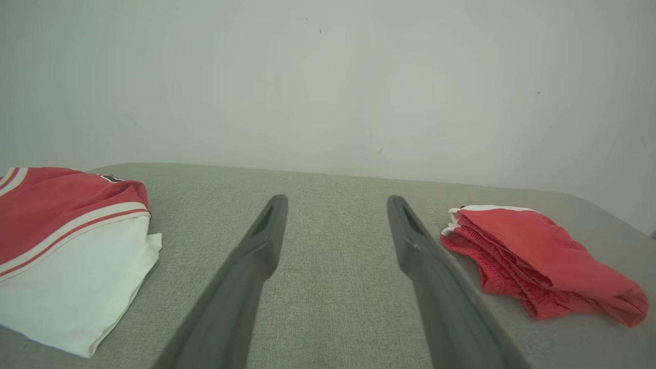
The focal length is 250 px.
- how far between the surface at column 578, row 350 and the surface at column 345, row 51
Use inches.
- Approximately 23.6 in
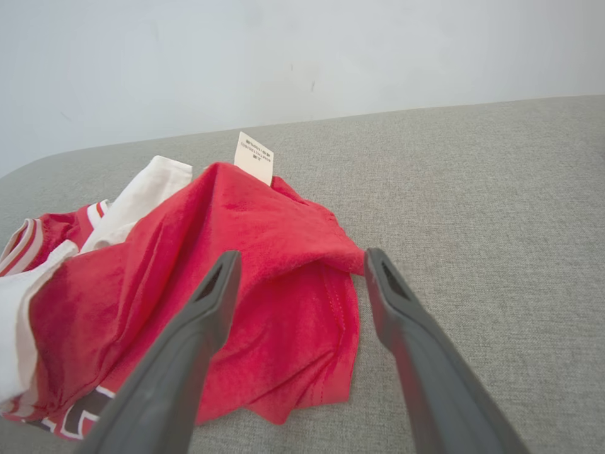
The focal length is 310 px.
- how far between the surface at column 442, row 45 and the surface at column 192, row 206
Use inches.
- Approximately 20.8 in
